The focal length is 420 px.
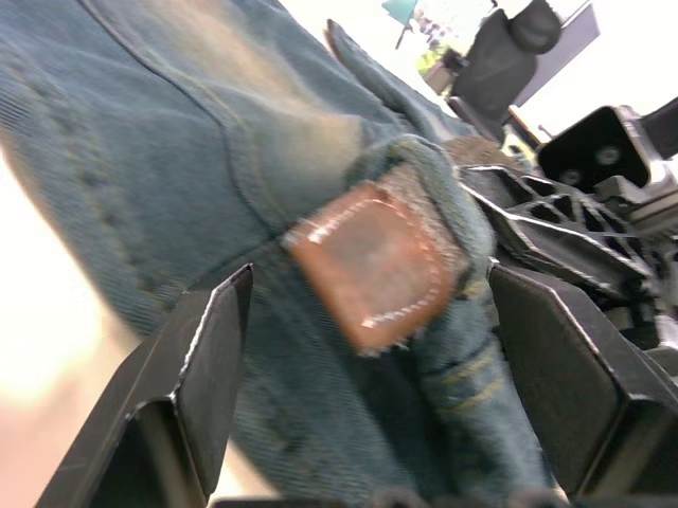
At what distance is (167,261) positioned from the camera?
0.113 meters

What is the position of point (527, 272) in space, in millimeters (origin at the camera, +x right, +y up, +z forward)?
(41, -5, 89)

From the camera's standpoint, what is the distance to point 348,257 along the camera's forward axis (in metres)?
0.097

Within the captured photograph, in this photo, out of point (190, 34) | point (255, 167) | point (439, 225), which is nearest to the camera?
point (439, 225)

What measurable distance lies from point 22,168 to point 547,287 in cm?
12.5

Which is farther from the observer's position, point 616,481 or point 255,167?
point 255,167

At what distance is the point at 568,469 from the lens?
0.067 metres

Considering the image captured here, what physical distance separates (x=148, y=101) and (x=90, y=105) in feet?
0.082

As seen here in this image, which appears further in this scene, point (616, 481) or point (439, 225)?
point (439, 225)

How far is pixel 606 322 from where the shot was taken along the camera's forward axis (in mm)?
68

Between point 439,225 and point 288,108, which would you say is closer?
point 439,225

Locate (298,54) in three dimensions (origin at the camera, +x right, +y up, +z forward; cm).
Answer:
(-2.8, 13.9, 30.1)

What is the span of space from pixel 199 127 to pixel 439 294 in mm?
111

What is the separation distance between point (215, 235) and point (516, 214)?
0.290 ft

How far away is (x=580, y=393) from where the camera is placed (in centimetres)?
6.5

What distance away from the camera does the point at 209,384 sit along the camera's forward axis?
0.067 m

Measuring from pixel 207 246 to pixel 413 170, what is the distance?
65 millimetres

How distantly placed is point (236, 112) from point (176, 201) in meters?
0.071

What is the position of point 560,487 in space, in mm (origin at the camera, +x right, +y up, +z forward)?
(38, -40, 69)

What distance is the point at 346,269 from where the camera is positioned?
97mm

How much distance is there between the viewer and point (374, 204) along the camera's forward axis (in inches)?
3.93

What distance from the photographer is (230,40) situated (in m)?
0.245

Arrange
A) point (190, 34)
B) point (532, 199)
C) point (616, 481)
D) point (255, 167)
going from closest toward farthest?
point (616, 481) < point (532, 199) < point (255, 167) < point (190, 34)
